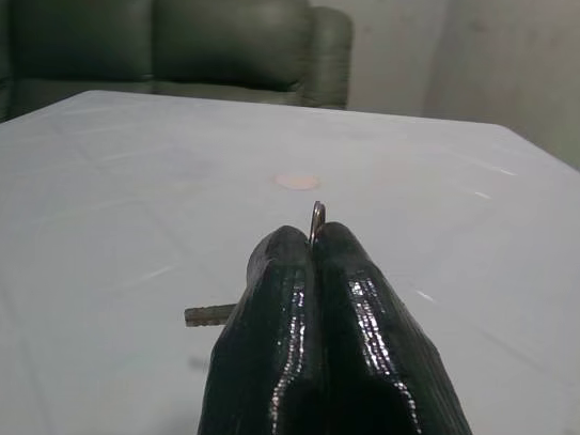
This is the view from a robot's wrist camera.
Question: What distance separates pixel 59,207 from the camera?
Answer: Roughly 13.6 inches

Question: Could you check if pixel 4,305 is closer to the camera than 19 inches?
Answer: Yes

Question: the depth at pixel 0,270?
Answer: Roughly 10.2 inches

Question: Check: pixel 150,414 nearer than 20 inches to camera?
Answer: Yes

Question: Camera distance of pixel 560,99?
Answer: Roughly 39.0 inches

Question: distance from camera to pixel 52,322?
Answer: Roughly 8.8 inches

Question: How far off is pixel 156,192 from whoever took this picture?
Answer: Roughly 15.4 inches

